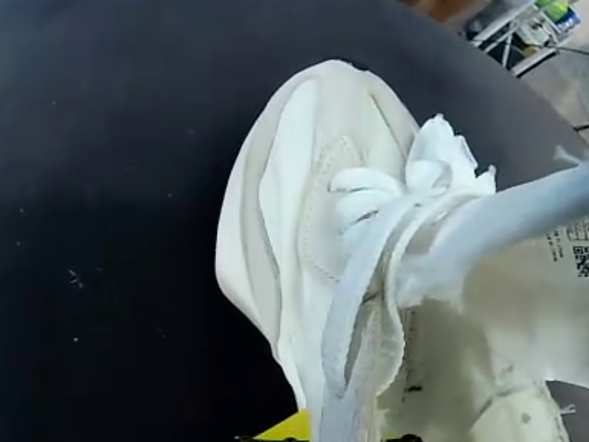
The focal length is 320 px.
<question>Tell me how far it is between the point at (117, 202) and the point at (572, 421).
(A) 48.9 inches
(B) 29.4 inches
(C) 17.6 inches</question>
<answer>C</answer>
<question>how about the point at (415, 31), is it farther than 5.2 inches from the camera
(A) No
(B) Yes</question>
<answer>B</answer>
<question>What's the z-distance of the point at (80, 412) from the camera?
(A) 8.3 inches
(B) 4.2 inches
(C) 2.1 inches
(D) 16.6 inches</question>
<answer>B</answer>
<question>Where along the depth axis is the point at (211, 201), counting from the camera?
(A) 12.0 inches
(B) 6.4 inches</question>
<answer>B</answer>
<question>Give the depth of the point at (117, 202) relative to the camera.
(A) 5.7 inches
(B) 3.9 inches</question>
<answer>A</answer>
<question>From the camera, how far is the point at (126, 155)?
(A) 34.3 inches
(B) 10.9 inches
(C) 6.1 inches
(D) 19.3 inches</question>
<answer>C</answer>
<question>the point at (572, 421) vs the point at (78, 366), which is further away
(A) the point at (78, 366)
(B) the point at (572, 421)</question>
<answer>B</answer>
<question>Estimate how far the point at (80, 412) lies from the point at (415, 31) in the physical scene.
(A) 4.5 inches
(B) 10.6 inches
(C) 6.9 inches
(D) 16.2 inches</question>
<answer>D</answer>
